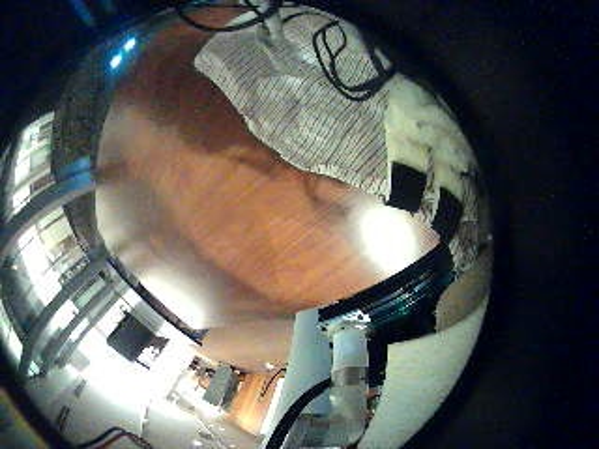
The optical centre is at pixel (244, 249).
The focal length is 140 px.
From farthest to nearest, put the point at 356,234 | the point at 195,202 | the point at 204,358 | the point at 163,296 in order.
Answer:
the point at 204,358 > the point at 163,296 > the point at 195,202 > the point at 356,234

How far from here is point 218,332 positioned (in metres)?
2.42

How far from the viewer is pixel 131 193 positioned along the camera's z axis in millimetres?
230

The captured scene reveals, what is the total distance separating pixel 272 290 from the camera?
23.7cm

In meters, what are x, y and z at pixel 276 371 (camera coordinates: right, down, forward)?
(0.887, 3.381, 3.009)

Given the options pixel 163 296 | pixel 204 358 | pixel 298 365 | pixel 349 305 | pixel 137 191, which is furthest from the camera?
pixel 204 358

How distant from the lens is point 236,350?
277.7 cm

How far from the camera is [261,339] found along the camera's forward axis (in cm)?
200.6

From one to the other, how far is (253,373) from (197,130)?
5.95 metres

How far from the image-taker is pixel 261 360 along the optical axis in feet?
8.94

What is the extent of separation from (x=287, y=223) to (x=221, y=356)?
495.3 centimetres

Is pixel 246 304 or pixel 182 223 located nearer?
pixel 182 223

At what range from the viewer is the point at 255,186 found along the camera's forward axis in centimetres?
15.4

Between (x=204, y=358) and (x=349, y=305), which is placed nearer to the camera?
(x=349, y=305)

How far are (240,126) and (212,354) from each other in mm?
5392

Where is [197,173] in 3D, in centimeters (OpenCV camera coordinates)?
(-6.1, -10.1, 16.7)

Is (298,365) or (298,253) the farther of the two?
(298,365)

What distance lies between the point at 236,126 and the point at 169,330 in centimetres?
116.1

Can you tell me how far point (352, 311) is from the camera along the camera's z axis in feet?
0.85

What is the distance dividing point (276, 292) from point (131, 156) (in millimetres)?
366

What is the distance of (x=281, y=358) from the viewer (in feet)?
7.54

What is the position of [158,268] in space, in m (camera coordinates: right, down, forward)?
(-0.235, 0.054, 0.346)
